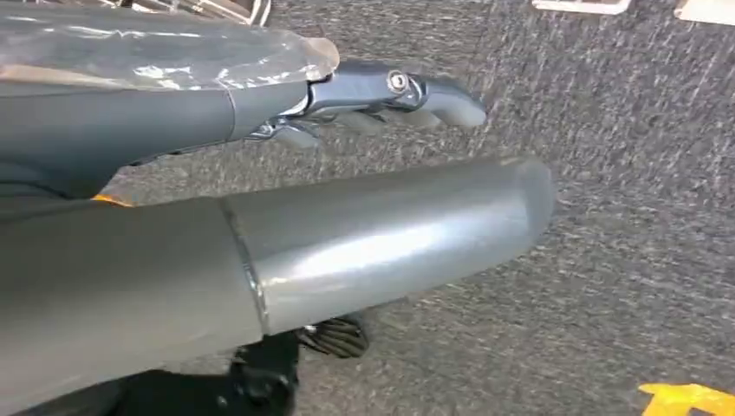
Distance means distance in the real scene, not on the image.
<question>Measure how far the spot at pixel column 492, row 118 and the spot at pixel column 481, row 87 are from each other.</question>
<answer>0.055 m</answer>
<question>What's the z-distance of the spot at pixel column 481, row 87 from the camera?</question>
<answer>0.644 m</answer>
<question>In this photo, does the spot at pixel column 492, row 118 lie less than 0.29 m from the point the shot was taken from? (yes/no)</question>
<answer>no</answer>
